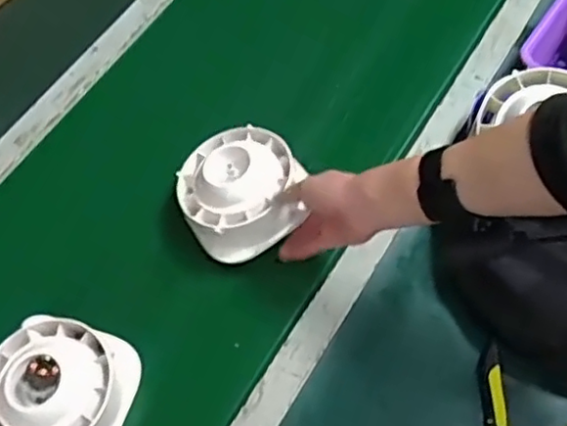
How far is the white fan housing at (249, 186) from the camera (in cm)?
69.2
